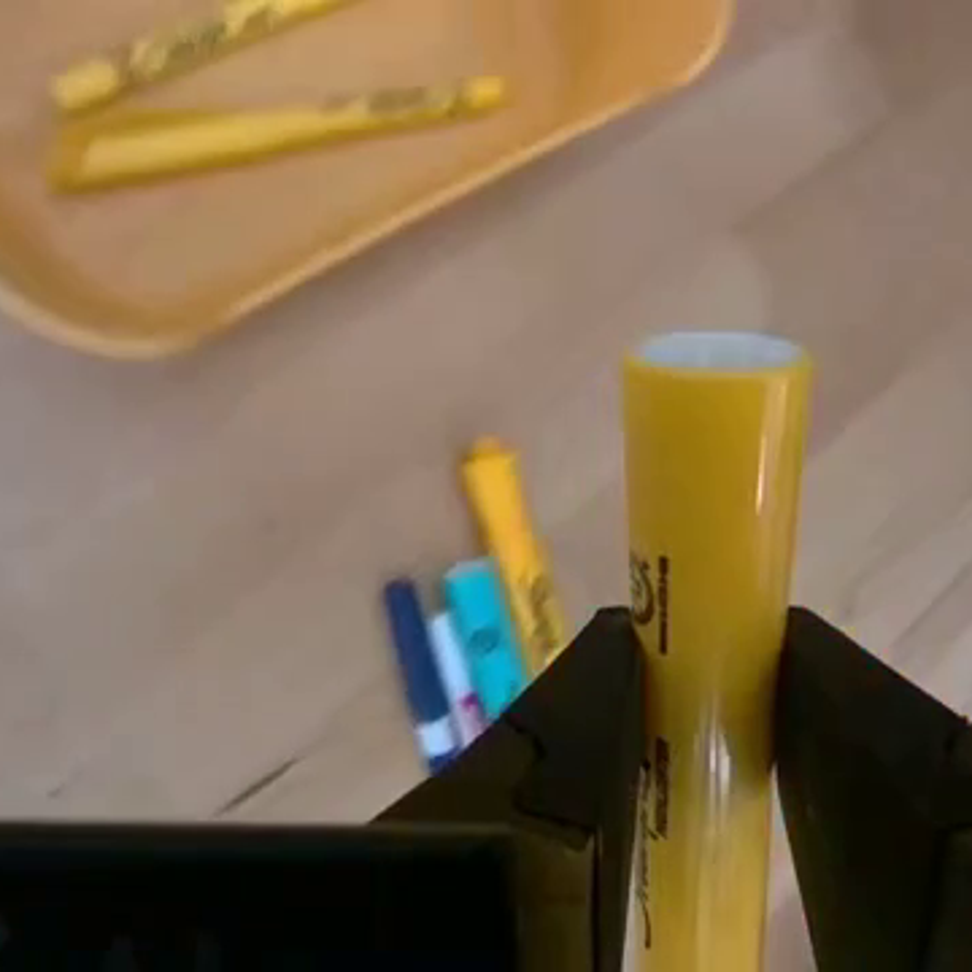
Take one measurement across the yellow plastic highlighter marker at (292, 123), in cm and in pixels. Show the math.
Real size ≈ 13.7 cm
Edge pixels: (52, 163), (505, 88)
Apparent size = √((505 − 52)² + (163 − 88)²) = 459 px
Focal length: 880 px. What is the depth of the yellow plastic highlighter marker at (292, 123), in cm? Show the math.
Depth = focal length × real size / apparent size = 880 × 13.7 / 459 = 26.3 cm
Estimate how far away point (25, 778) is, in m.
0.24
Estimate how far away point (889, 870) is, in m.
0.06
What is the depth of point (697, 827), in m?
0.09
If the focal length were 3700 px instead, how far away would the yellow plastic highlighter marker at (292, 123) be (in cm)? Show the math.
Depth = focal length × real size / apparent size = 3700 × 13.7 / 459 = 110.4 cm
